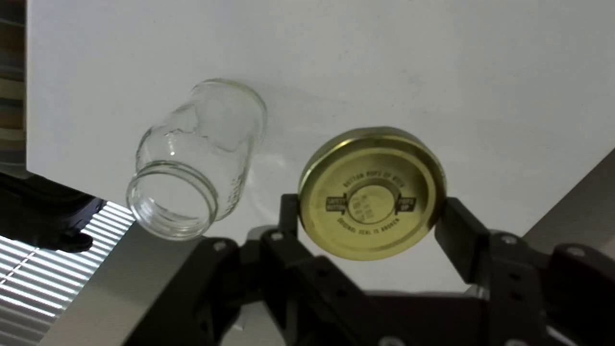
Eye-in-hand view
In the real world, how wide is the gold-olive lid at column 371, row 240, in centimeters?
=> 6.6 cm.
Width of the jar at column 200, row 144 please. In centimeters, please.
=> 8.1 cm.
What's the camera's distance to the gold-olive lid at column 371, row 240, in centimeters?
=> 16.5 cm.
Give me the range from the camera to the jar at column 200, row 144. In centimeters, please.
=> 24.7 cm.
